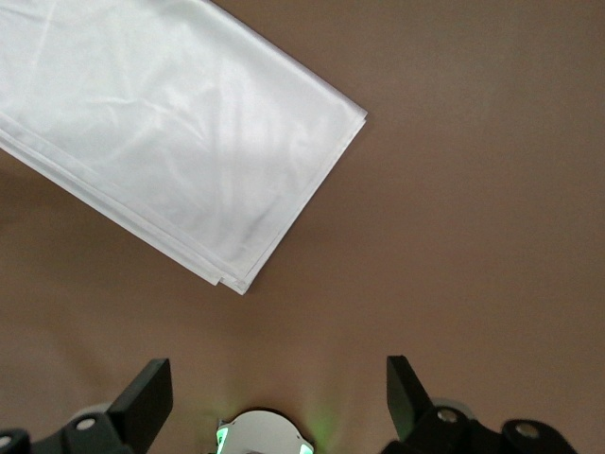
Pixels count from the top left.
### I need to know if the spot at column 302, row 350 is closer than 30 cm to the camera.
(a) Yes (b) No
(b)

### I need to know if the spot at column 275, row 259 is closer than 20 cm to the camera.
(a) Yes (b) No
(b)

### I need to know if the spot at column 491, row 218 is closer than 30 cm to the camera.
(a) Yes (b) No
(b)

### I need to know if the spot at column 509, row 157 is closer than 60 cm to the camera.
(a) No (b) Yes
(b)

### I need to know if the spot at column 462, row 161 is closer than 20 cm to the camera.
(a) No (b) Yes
(a)

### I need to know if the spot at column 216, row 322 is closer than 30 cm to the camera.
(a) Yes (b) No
(b)

